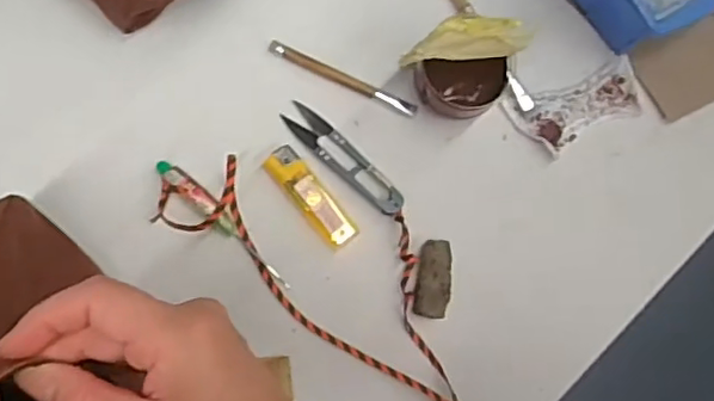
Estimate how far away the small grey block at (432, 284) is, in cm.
47.4
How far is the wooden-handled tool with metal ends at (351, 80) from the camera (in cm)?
48.8
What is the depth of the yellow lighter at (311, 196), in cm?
47.2
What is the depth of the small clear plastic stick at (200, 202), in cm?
46.5
